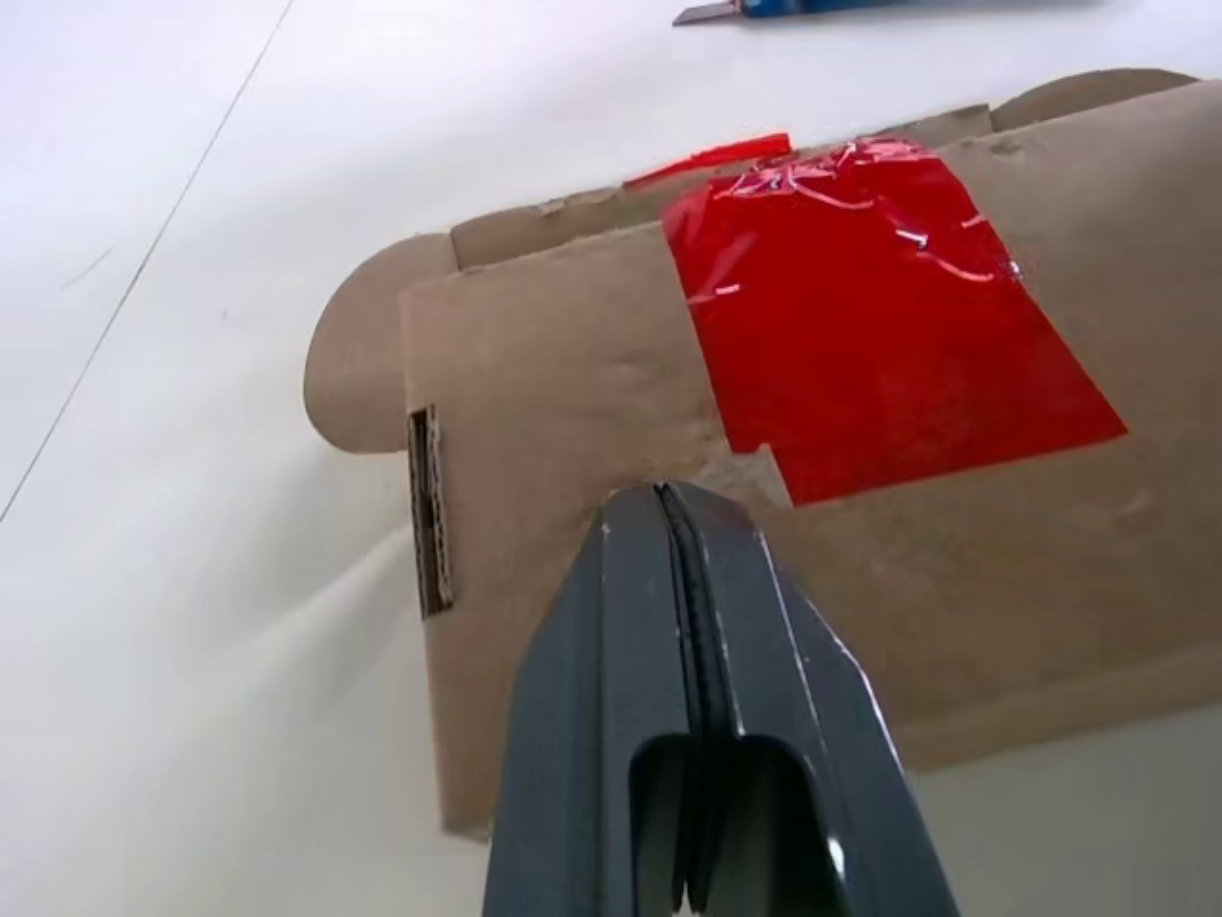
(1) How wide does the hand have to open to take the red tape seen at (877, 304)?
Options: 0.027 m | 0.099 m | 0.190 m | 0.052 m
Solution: 0.052 m
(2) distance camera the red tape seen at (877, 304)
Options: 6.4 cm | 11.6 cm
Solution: 11.6 cm
